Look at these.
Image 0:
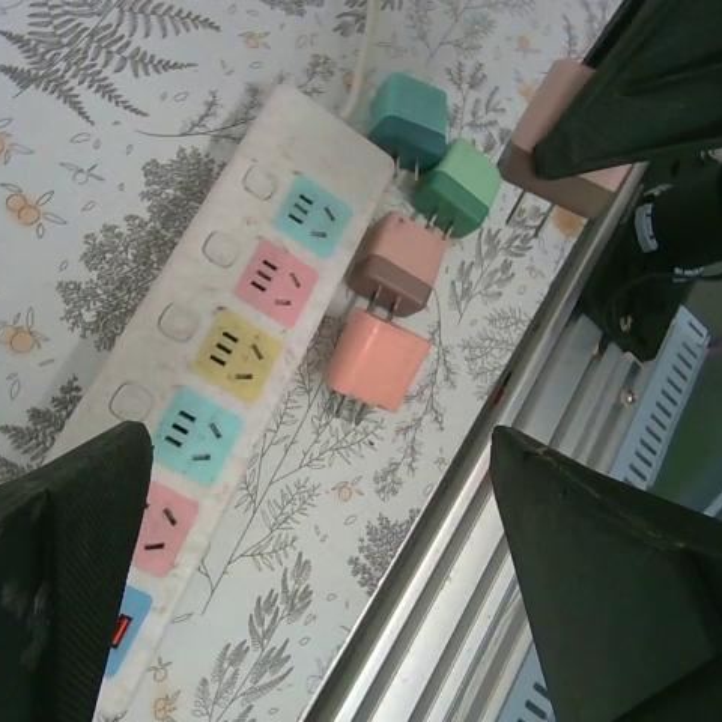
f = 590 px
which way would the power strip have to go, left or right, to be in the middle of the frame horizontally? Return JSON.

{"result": "right"}

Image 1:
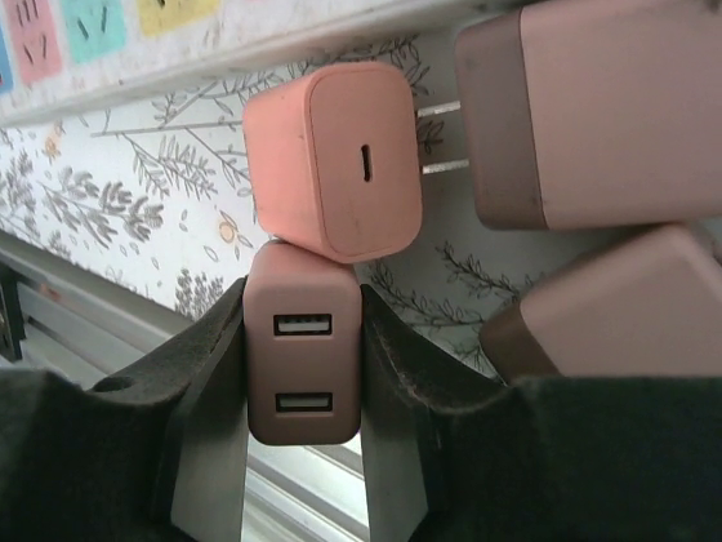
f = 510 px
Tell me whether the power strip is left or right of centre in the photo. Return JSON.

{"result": "left"}

